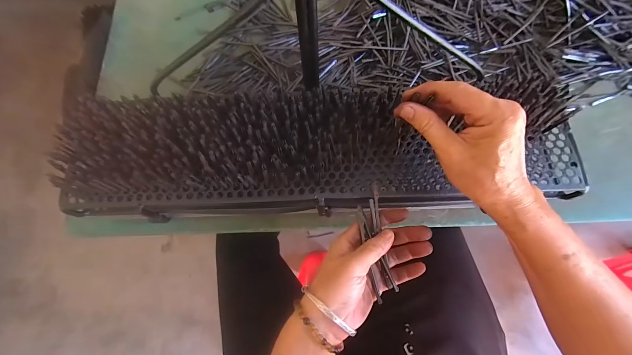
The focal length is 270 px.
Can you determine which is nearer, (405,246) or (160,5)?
(405,246)

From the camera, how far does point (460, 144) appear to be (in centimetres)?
21.7

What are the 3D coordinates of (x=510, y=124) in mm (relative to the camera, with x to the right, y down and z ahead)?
(141, -39, 193)

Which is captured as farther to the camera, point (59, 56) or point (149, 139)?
point (59, 56)

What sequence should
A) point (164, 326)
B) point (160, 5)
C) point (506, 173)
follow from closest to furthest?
point (506, 173)
point (160, 5)
point (164, 326)

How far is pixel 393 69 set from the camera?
1.396 feet

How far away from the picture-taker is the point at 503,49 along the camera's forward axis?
1.417 feet

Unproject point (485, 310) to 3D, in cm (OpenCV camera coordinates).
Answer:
(24.9, 19.6, 39.0)

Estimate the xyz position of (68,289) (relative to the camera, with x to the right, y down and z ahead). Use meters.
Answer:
(-0.901, 0.409, 0.969)

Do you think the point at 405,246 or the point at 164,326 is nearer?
the point at 405,246

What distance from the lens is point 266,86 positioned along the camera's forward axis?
0.431 meters

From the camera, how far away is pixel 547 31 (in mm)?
445

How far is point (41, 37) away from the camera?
983 mm

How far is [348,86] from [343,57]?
2.17 inches

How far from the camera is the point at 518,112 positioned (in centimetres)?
19.1

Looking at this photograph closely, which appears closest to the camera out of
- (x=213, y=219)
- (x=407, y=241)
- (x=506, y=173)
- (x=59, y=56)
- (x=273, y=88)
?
(x=506, y=173)

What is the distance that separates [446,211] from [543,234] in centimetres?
16.7

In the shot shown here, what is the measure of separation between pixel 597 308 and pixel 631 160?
1.091 feet

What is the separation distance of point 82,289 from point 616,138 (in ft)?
5.086

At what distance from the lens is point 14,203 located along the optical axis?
957mm

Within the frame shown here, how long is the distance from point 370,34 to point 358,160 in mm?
264

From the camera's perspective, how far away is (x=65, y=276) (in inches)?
37.64

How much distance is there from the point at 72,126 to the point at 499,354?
0.609 m
